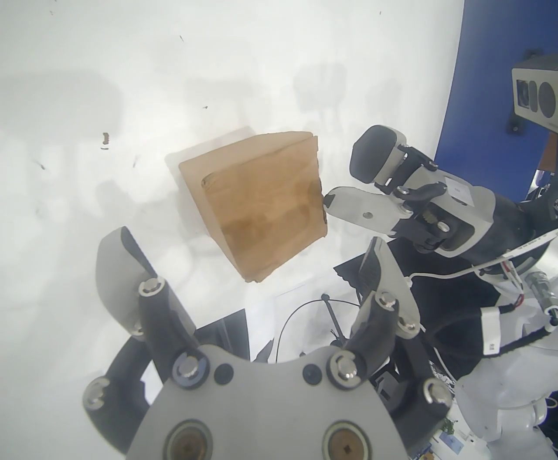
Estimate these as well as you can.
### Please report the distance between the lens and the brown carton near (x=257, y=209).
12.6 cm.

